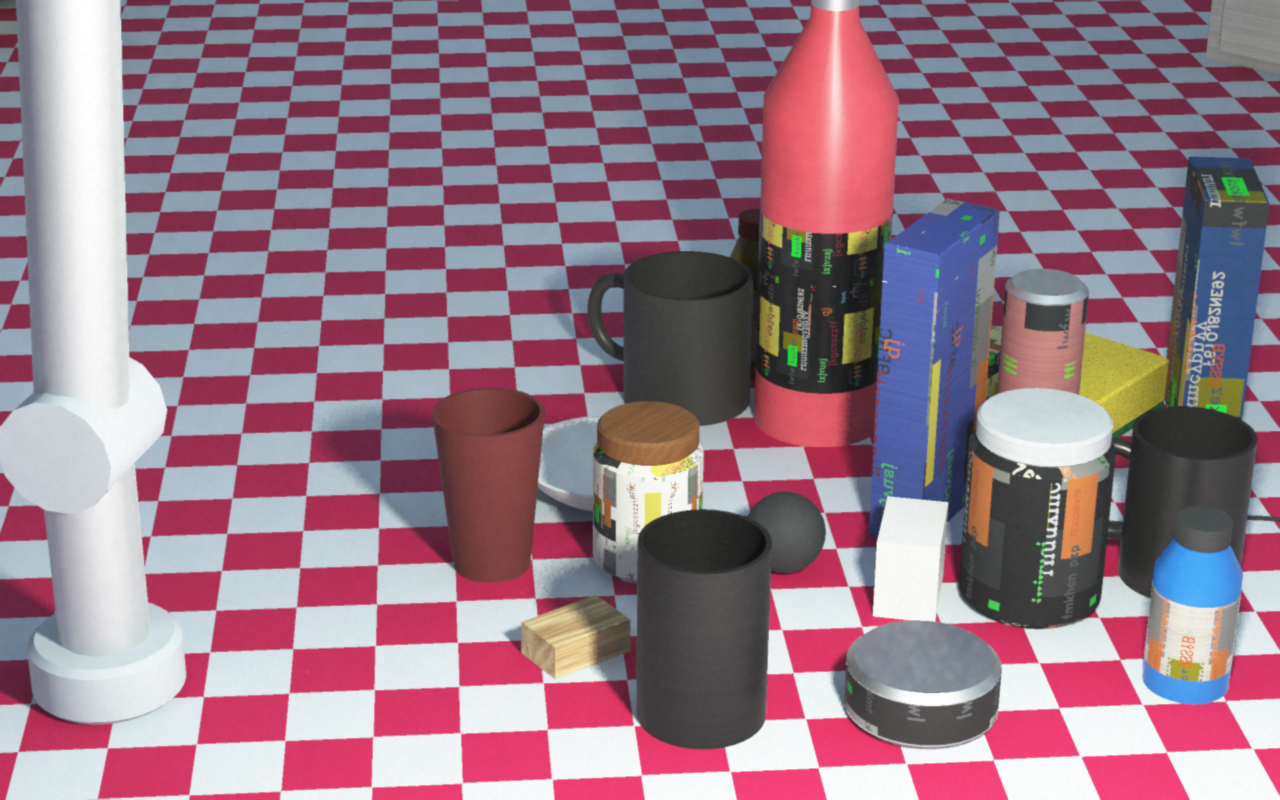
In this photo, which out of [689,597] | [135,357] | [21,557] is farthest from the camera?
[135,357]

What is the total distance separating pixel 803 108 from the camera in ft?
5.020

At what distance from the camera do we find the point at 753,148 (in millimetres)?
2166

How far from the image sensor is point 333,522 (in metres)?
1.525

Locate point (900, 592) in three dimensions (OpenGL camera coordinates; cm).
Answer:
(15.3, -11.3, -141.4)

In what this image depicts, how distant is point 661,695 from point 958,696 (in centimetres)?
15.9

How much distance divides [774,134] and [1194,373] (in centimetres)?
32.8

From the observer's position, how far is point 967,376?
1499 mm

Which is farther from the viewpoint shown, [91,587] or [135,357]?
[135,357]

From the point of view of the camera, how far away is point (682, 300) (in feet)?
5.289

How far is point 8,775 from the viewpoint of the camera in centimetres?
127.0

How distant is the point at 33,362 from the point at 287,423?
41.0 centimetres

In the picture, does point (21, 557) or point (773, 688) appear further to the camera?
point (21, 557)

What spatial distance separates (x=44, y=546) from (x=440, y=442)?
0.270 metres

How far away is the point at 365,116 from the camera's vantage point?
7.348 ft

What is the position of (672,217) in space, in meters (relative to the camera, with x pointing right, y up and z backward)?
(0.027, 0.153, -2.010)

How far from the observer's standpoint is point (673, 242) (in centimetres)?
196.0
